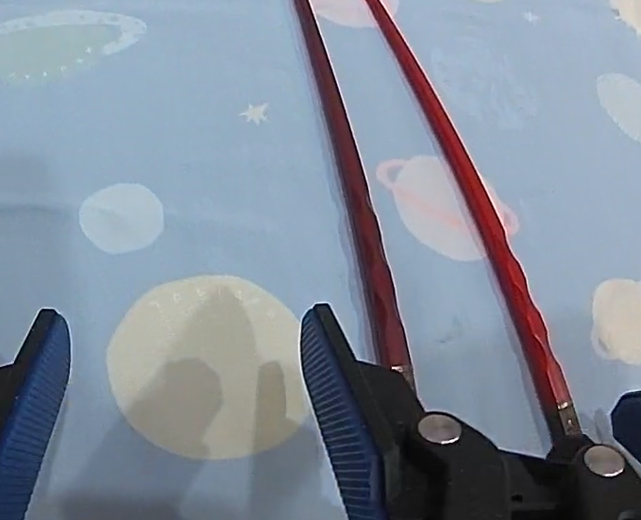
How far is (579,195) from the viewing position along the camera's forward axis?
0.213 meters

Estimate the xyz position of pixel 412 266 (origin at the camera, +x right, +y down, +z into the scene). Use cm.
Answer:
(2.8, 0.2, 17.8)

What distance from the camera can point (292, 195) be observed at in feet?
0.590

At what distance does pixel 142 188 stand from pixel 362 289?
0.237 feet

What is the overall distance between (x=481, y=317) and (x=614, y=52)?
193 mm

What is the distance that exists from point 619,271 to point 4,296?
0.208m

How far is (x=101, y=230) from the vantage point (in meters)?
0.157

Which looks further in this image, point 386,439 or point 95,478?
point 95,478

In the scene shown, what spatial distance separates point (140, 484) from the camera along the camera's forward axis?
129 mm

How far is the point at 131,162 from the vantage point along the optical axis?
0.170 meters

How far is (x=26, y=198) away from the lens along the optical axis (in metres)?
0.155

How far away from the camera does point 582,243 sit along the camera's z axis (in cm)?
20.2

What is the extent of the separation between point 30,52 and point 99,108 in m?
0.039

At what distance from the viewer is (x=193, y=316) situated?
153 mm

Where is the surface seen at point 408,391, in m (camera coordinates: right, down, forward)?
(0.015, 0.022, 0.097)

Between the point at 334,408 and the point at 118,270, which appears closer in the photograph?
the point at 334,408

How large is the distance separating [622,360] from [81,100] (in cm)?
20.7

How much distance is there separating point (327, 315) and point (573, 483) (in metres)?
0.061

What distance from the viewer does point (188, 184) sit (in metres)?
0.172

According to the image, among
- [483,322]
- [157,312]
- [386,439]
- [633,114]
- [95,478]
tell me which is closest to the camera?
[386,439]

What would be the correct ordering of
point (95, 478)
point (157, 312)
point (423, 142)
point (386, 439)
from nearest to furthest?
1. point (386, 439)
2. point (95, 478)
3. point (157, 312)
4. point (423, 142)

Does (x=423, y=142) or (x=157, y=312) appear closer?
(x=157, y=312)

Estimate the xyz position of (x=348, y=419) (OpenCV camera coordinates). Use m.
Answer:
(0.006, 0.027, 0.095)
